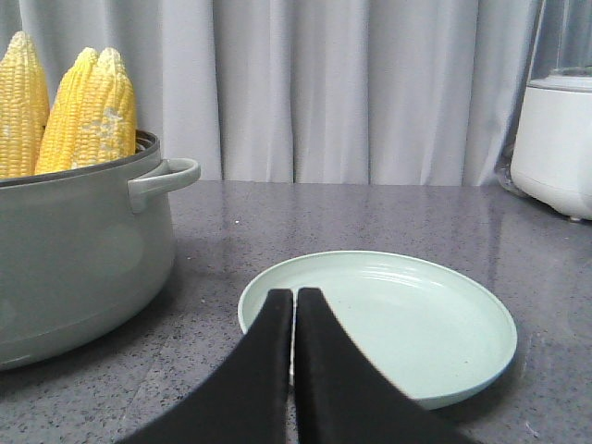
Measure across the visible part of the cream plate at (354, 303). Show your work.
Actual size ≈ 19.8 cm
Endpoints: (269, 268), (505, 366)
Apparent size = √((505 - 269)² + (366 - 268)²) = 256 px
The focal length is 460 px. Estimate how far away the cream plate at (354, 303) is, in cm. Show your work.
Distance from the camera = focal length × actual size / apparent size = 460 × 19.8 / 256 = 35.6 cm
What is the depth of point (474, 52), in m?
0.718
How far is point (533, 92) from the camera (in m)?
0.643
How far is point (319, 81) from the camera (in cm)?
74.9
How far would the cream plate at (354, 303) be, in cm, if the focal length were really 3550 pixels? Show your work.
Distance from the camera = focal length × actual size / apparent size = 3550 × 19.8 / 256 = 274.6 cm
